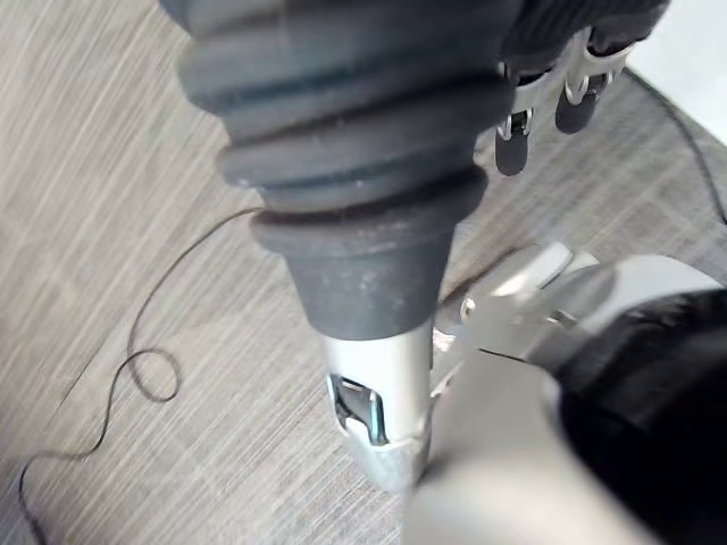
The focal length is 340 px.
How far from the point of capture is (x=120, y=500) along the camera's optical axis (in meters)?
0.729

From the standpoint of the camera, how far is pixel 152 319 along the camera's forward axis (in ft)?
2.314

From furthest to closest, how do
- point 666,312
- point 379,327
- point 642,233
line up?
point 642,233
point 666,312
point 379,327

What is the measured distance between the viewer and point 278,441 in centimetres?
69.5

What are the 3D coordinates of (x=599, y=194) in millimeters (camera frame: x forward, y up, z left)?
(539, 143, -383)

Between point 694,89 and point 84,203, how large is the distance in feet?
3.510

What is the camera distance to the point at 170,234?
0.694 metres

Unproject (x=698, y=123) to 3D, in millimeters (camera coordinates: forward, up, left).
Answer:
(490, 237, -498)

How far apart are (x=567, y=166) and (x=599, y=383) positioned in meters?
0.567

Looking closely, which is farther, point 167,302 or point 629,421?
point 167,302

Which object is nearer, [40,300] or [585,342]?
[585,342]

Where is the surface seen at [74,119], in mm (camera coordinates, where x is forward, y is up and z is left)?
(700, 341, 572)

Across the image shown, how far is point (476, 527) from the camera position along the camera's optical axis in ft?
0.224

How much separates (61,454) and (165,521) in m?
0.267

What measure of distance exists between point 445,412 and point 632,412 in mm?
44

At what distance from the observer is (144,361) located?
2.333 feet

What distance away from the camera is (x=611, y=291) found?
12.2 centimetres

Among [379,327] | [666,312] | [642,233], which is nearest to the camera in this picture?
[379,327]

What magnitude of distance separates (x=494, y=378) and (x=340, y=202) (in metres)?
0.075

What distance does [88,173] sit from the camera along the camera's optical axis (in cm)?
70.3

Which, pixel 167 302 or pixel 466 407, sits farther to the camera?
pixel 167 302

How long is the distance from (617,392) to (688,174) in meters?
0.667

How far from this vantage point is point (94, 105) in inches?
27.38
